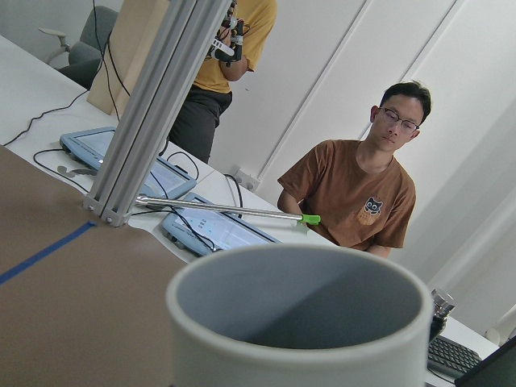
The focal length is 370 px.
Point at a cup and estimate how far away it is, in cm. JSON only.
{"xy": [278, 314], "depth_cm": 15.7}
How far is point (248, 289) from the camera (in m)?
0.15
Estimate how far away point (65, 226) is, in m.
0.52
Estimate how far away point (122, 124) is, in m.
0.52
